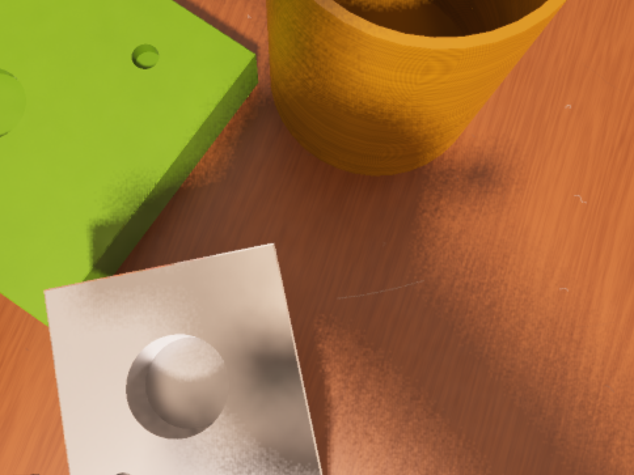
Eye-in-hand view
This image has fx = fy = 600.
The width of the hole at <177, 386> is 3 cm.
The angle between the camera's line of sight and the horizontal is 79 deg.
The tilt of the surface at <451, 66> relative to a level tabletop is 90 deg.
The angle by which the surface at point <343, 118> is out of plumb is 0 deg.
